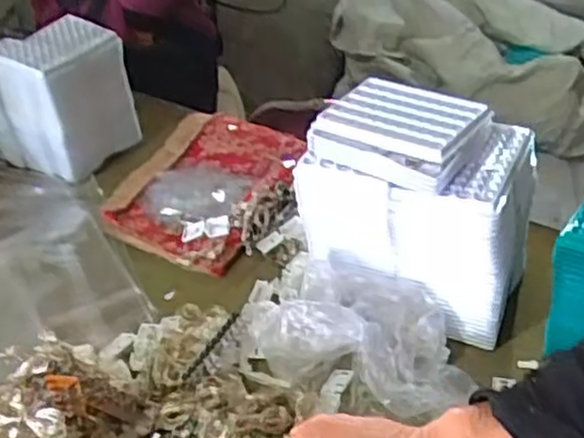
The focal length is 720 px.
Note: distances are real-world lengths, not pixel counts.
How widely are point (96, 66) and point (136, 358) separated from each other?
0.389 meters

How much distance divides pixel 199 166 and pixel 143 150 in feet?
0.373

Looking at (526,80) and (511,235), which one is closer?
(511,235)

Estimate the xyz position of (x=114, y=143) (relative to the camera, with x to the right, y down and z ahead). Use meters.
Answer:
(-0.234, -0.100, 0.966)

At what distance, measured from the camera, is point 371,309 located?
2.062 ft

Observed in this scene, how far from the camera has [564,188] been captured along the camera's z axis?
1731mm

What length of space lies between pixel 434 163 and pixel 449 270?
11.2 cm

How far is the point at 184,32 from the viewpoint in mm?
1484

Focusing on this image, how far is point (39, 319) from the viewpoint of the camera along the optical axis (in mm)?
723

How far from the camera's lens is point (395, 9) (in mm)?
1822

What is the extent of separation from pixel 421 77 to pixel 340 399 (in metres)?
1.335

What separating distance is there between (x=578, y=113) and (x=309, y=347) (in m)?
1.332

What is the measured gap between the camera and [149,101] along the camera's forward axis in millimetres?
1060

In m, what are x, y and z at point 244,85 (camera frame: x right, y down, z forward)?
(-0.140, -0.393, 2.131)

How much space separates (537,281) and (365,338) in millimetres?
286

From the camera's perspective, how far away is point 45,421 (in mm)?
515

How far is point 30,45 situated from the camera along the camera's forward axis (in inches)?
35.06

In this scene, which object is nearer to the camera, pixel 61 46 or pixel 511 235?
pixel 511 235

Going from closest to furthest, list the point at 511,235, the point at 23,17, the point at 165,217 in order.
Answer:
the point at 511,235, the point at 165,217, the point at 23,17

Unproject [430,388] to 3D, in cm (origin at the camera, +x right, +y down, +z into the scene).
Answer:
(11.2, 13.8, 58.2)

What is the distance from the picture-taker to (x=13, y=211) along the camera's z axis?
0.908m

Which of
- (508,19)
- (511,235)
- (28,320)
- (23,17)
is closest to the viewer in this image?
(511,235)
